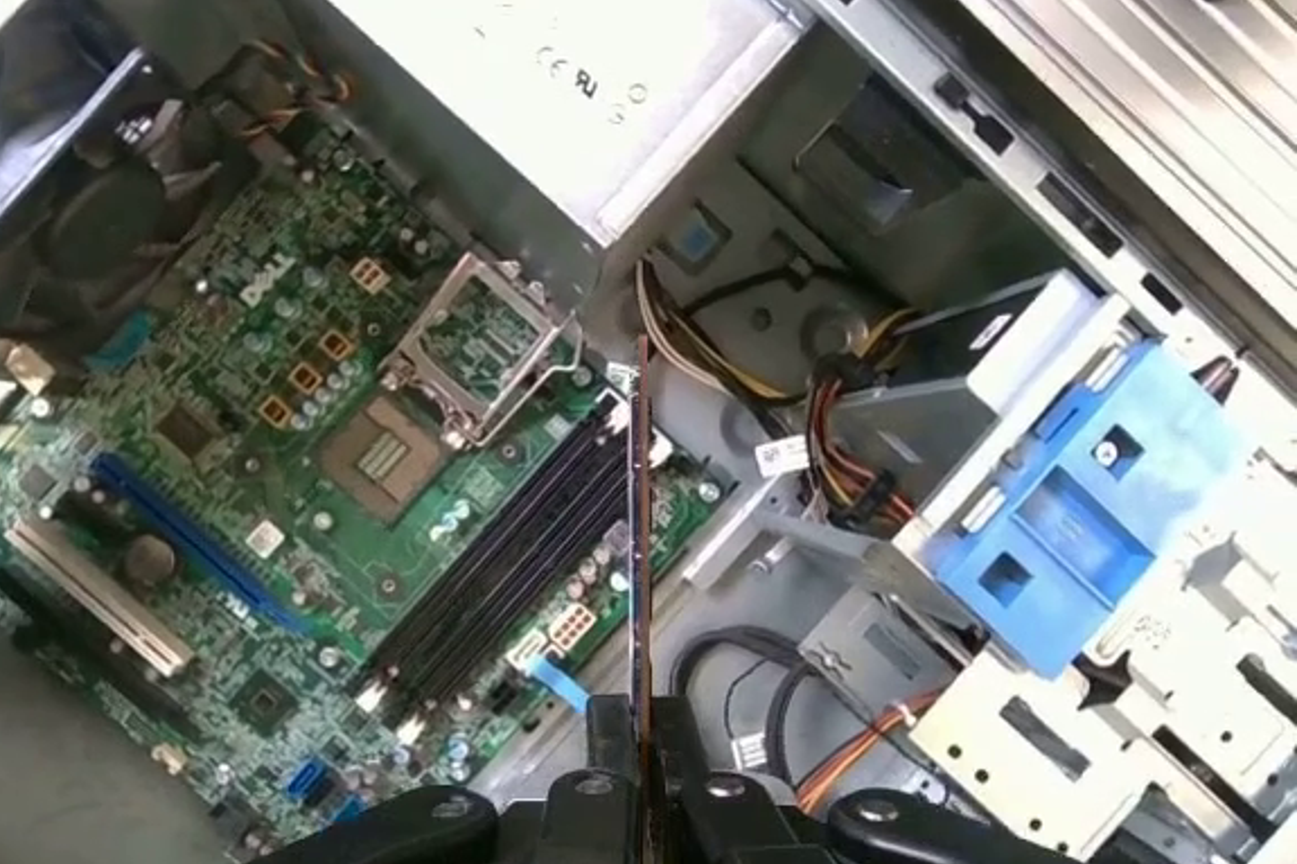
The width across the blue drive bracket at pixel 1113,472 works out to 4.4 centimeters.
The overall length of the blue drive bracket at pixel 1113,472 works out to 8.1 centimeters.
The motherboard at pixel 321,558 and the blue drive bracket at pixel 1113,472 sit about 28.4 centimeters from each other.
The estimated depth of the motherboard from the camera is 36.9 centimeters.
